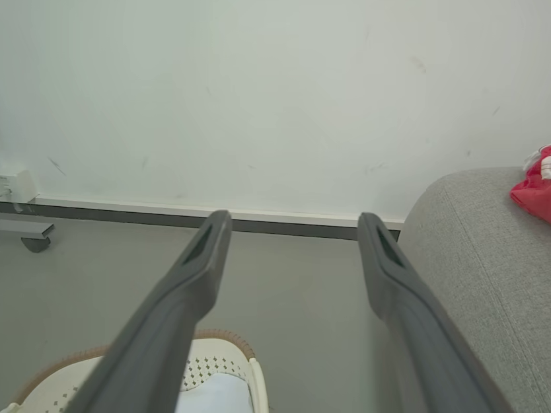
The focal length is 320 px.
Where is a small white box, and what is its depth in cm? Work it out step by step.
Location: (12, 179)
Endpoints: (7, 168), (22, 202)
Span in the image = √((22 - 7)² + (202 - 168)²) = 37 px
Physical span ≈ 9.8 cm
Depth = focal length · physical span / span in the image = 320 · 9.8 / 37 = 84.8 cm
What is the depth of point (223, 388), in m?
0.476
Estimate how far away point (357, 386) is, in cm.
53.1
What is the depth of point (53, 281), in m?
0.737
